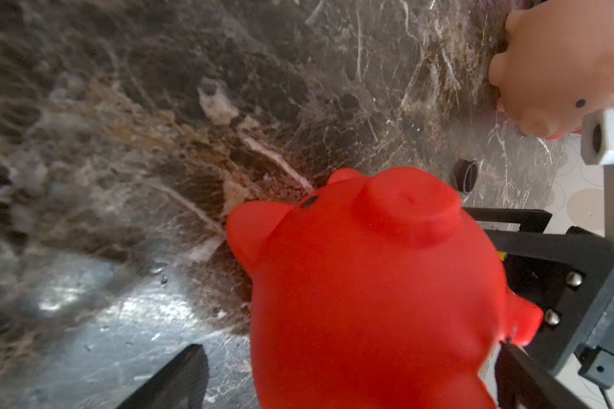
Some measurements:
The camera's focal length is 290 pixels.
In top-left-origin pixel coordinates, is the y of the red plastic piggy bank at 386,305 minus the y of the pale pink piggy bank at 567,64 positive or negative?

Positive.

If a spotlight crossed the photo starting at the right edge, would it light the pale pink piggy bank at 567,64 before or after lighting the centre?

Before.

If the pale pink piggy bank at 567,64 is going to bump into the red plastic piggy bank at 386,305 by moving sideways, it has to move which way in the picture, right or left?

Left.

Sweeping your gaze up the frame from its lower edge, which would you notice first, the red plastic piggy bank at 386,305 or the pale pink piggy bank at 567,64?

The red plastic piggy bank.

